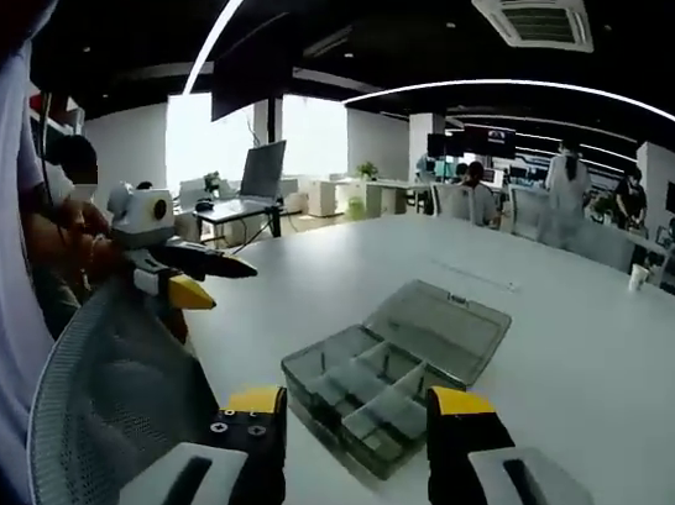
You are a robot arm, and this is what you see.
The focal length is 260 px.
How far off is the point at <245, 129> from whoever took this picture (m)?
About 4.186 m.
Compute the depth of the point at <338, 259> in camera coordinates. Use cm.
The point at <338, 259> sits about 69.4 cm away.
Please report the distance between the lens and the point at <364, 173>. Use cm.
Depth: 464.4 cm.
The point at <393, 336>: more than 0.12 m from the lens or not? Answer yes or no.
yes
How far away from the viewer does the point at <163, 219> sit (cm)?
That's 26.4 cm.
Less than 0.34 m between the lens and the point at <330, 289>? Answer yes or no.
no
